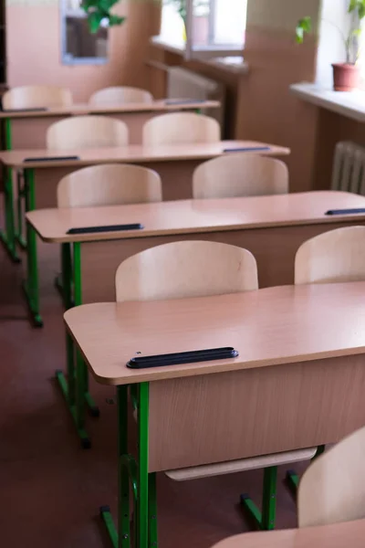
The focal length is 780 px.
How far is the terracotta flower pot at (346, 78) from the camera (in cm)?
449.6
